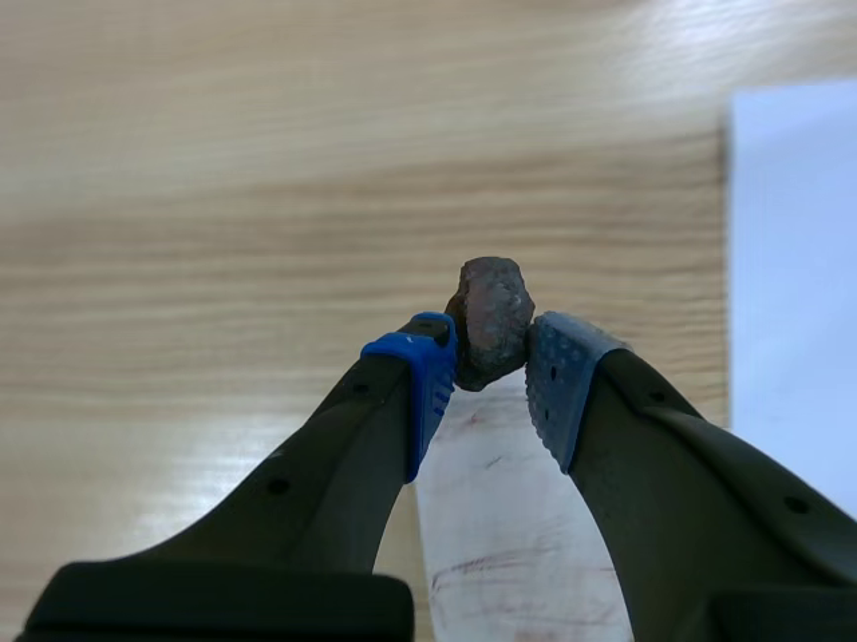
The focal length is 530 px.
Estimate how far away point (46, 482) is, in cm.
21.0
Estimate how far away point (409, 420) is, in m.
0.125
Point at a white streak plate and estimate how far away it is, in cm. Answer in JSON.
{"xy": [516, 534], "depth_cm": 16.6}
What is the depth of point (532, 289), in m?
0.160
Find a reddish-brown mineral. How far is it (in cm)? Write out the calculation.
Position in the image: (490, 323)
Endpoints: (482, 257), (500, 377)
Size in pixels = sqrt((500 - 482)**2 + (377 - 257)**2) = 121 px
True size ~ 3.4 cm
Distance from the camera = focal length * true size / size in pixels = 530 * 3.4 / 121 = 14.9 cm
